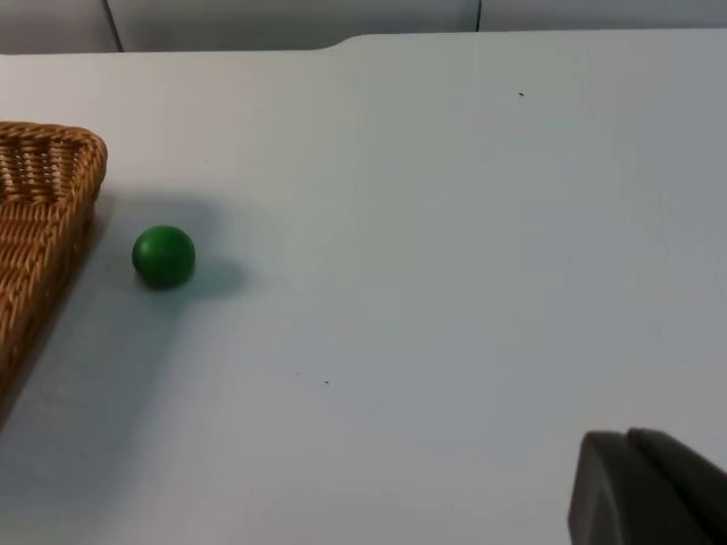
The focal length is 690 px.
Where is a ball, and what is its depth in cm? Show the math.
Pixel: (165, 256)
Opposite edges: (164, 225), (164, 290)
Span in the image = 290 - 225 = 65 px
Physical span ≈ 4.6 cm
Distance from the camera = focal length × physical span / span in the image = 690 × 4.6 / 65 = 48.8 cm
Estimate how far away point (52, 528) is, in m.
0.389
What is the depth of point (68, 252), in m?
0.482
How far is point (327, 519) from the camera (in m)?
0.387
